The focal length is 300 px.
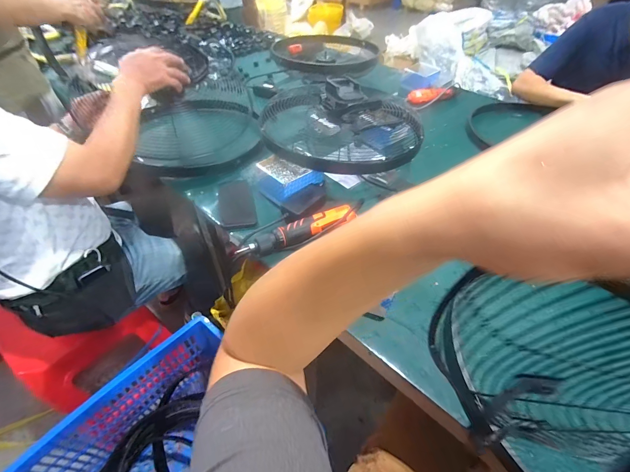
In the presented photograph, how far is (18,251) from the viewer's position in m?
0.557

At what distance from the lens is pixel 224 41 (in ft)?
5.316

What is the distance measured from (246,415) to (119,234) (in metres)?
0.804

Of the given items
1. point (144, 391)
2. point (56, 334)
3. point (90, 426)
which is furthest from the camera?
point (144, 391)

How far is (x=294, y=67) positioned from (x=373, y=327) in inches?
46.59

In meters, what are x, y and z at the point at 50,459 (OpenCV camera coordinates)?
(-0.623, 0.527, 0.697)

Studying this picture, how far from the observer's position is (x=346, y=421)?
1081 mm

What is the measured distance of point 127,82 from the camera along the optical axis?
63.0 centimetres

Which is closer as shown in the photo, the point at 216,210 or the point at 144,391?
the point at 216,210

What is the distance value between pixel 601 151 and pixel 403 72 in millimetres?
1354

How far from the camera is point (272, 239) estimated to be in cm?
58.3

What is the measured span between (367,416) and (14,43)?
1.687 metres

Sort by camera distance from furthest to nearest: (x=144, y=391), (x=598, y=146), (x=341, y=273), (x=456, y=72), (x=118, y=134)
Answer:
(x=456, y=72), (x=144, y=391), (x=118, y=134), (x=341, y=273), (x=598, y=146)

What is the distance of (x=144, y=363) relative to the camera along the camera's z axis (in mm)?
818

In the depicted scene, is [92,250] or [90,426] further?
[90,426]

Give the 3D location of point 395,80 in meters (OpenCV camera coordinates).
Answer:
(0.346, -0.666, 1.270)

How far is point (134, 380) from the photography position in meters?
0.790

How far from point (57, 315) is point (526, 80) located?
1.767 metres

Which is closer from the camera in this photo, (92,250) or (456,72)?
(92,250)

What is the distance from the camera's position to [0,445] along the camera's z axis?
0.983m

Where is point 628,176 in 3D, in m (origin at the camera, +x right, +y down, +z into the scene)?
(0.112, -0.021, 0.106)

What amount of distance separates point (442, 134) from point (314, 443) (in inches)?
40.53

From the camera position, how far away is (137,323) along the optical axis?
898 mm
